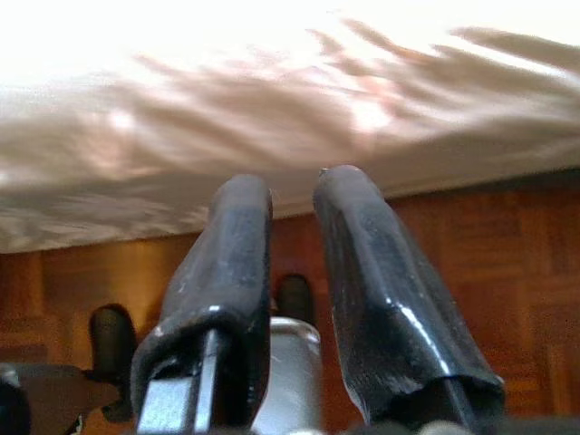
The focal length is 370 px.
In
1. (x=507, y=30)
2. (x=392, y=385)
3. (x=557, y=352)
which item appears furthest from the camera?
(x=557, y=352)

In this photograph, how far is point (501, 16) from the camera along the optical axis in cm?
24.1

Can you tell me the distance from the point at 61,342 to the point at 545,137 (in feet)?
2.745

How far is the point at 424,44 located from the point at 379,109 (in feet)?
0.170

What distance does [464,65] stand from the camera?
254mm

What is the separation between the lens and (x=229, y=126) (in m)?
0.282

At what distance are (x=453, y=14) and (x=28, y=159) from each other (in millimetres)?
343

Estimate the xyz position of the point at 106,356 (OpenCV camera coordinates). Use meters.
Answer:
(-0.332, 0.265, 0.669)

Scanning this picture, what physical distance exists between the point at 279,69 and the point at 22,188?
254 mm

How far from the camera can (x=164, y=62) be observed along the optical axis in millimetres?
261

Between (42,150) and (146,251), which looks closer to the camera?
(42,150)

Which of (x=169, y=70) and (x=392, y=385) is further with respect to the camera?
(x=169, y=70)

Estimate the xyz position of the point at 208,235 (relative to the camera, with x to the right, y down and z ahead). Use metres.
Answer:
(-0.014, 0.004, 0.066)

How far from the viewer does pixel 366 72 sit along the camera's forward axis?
259 millimetres

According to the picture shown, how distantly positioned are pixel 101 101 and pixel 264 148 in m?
0.127

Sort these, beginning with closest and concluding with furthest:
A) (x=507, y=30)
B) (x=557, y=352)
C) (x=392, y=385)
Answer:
(x=392, y=385) < (x=507, y=30) < (x=557, y=352)

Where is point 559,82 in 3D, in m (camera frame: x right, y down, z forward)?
(0.198, -0.095, 0.258)

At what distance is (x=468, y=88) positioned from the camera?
10.29 inches

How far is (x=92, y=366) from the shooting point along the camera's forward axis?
68.6 centimetres

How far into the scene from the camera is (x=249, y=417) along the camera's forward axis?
66 mm

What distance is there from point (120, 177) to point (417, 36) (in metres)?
0.266

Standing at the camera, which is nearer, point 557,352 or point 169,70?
point 169,70

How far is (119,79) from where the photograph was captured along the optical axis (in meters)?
0.265
